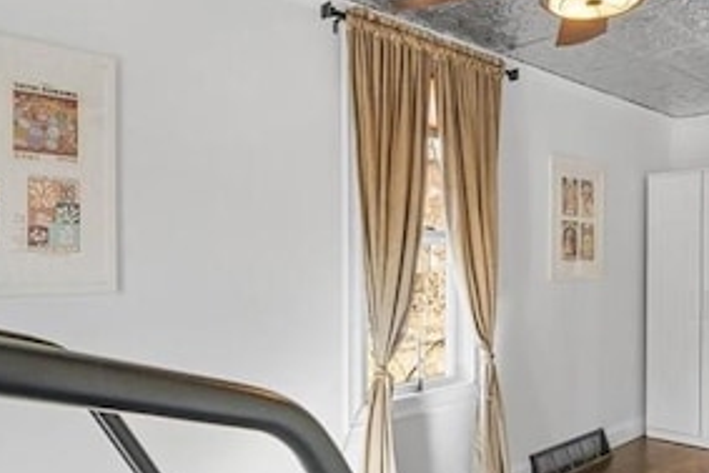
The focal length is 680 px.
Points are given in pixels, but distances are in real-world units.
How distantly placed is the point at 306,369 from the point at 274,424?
7.29 ft

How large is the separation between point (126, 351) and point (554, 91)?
302cm

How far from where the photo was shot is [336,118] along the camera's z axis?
3.15 metres

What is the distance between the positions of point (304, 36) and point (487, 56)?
1.16 metres

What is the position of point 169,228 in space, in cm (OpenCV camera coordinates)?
(-67, -2, 267)

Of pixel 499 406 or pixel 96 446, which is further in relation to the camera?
pixel 499 406

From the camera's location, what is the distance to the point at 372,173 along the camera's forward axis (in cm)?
311

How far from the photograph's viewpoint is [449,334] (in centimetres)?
378

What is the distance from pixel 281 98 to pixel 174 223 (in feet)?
2.37

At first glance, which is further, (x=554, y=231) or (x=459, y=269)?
(x=554, y=231)

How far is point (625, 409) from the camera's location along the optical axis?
4.76 metres

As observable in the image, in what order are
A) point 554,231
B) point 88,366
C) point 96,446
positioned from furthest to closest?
point 554,231, point 96,446, point 88,366

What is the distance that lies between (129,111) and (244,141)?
17.9 inches

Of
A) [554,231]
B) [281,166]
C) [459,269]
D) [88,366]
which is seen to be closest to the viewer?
[88,366]

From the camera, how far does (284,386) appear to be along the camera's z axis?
9.61 feet

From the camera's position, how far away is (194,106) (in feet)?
9.07

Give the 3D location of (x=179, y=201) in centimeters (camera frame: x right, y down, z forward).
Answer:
(-64, -13, 270)

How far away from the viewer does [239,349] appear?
111 inches

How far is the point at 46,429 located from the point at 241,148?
1.24 meters

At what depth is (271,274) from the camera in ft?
9.62

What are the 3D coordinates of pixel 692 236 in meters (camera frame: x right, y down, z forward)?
(2.46, 0.00, 4.66)

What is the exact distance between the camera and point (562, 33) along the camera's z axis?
240 cm

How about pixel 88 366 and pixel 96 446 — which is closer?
pixel 88 366
